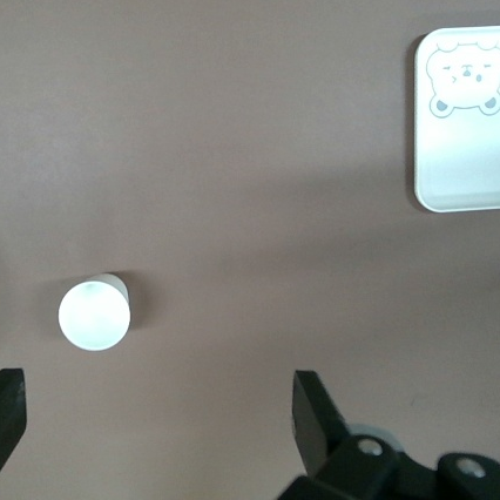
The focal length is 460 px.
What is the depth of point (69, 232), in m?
0.563
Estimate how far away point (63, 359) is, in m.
0.582
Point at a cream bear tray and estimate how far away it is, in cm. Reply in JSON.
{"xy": [487, 80], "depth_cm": 55.8}
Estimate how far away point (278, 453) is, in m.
0.609
